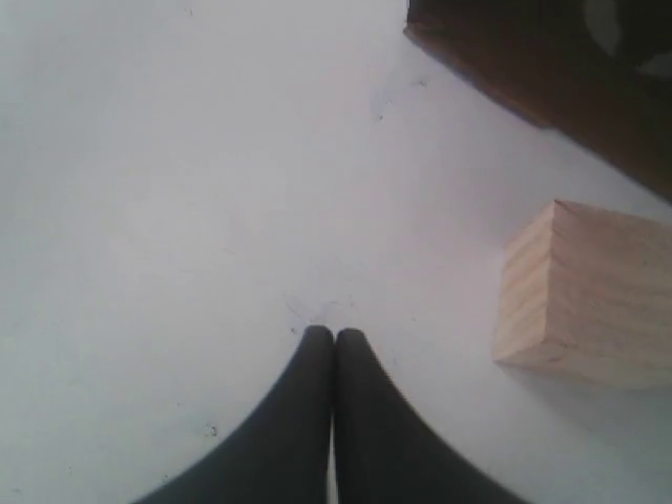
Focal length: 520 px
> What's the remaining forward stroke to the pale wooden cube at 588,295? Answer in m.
Still 0.078 m.
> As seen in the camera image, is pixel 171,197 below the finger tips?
No.
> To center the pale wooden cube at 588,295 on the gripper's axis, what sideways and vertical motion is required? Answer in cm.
You'd move 10.0 cm to the right and 2.2 cm down.
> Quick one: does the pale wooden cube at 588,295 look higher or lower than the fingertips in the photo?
The pale wooden cube at 588,295 is higher in the photo.
